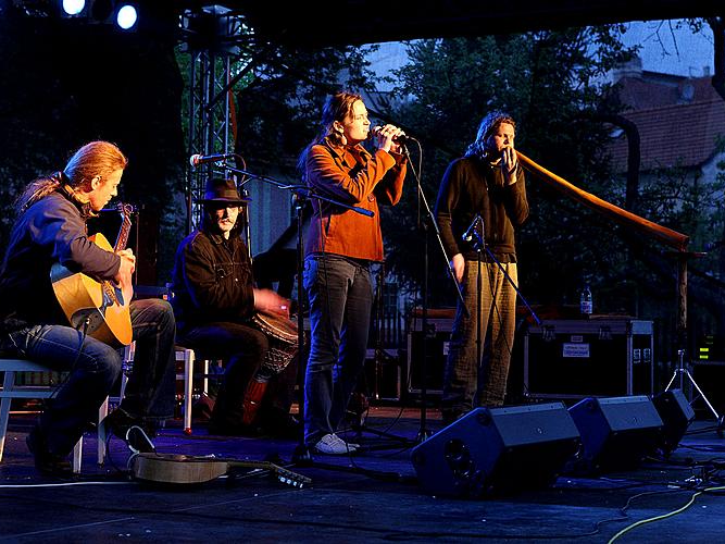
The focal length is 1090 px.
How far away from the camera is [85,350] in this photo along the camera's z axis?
4.29 m

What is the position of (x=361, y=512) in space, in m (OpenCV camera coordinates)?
(0.00, 0.77, 3.48)

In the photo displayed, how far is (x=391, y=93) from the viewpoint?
853 inches

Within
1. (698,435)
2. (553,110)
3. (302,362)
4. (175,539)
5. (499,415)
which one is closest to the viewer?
(175,539)

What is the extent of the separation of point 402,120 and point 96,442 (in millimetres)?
16458

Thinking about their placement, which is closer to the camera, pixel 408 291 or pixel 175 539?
pixel 175 539

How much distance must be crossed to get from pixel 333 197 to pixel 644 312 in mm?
20264

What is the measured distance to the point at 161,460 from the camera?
158 inches

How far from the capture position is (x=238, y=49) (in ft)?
33.3

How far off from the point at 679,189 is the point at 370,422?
13024mm

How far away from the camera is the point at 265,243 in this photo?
30.3 metres

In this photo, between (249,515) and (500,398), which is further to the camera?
(500,398)

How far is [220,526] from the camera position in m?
3.21

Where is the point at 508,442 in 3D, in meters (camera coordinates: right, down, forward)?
(0.49, 0.57, 3.66)

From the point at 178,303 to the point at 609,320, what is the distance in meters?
4.26

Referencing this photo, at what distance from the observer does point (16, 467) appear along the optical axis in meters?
4.71

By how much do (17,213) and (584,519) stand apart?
2.61 meters

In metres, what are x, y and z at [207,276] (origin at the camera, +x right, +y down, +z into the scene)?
(-0.90, 0.03, 6.32)

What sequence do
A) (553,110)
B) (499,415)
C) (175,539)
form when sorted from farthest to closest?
(553,110)
(499,415)
(175,539)

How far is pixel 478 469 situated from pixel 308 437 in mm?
1515

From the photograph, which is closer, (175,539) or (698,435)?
(175,539)

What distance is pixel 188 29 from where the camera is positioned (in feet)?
31.2

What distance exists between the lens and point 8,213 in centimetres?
1682
